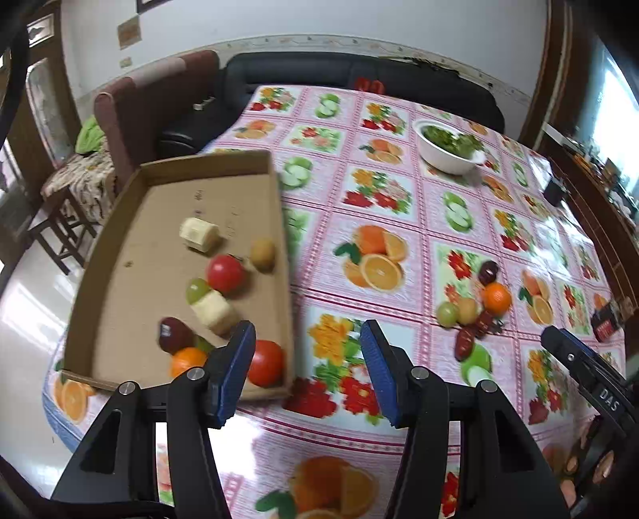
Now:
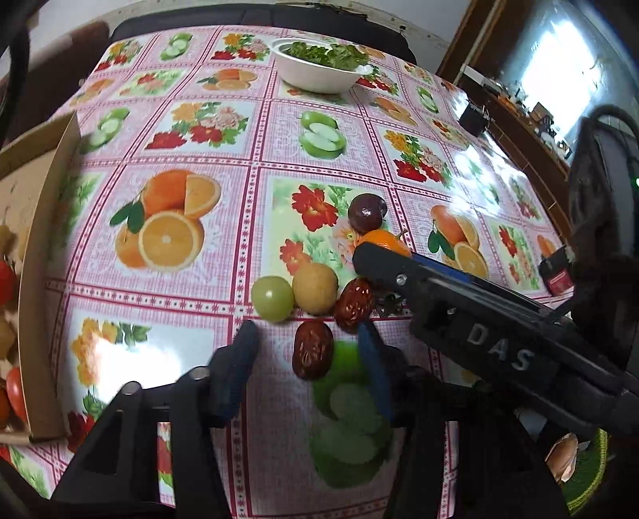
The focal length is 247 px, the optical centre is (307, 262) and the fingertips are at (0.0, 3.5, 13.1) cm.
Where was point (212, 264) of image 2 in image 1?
[410, 292]
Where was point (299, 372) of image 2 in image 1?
[457, 357]
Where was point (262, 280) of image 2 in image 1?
[444, 305]
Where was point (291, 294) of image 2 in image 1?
[457, 315]
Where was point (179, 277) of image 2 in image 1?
[392, 297]
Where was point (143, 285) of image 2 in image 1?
[369, 298]
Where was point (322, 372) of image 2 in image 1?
[465, 358]
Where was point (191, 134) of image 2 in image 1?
[375, 199]
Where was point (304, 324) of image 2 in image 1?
[460, 332]
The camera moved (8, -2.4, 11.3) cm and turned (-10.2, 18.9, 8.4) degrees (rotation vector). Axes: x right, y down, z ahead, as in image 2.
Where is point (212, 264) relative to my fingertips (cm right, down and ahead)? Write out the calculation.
Match in image 1: (410, 292)
Lens distortion: too large to triangulate
Depth by eye ≈ 14.0 cm
Right of the camera ≈ -5.7 cm
Down from the camera ≈ 0.2 cm
Offset = (right, down, depth) − fingertips = (-5.7, 0.2, 14.0) − (0.0, 3.5, 13.1) = (-5.7, -3.3, 0.9) cm
If I closed now, would that point be between the fingertips? no
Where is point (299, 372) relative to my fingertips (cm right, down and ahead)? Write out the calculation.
Match in image 1: (457, 357)
Lens distortion: too large to triangulate
Depth by eye ≈ 11.2 cm
Right of the camera ≈ -0.4 cm
Down from the camera ≈ 5.4 cm
Offset = (right, down, depth) − fingertips = (-0.4, 5.4, 11.2) − (0.0, 3.5, 13.1) = (-0.4, 1.9, -1.9) cm
If I closed now, would that point be between the fingertips? maybe
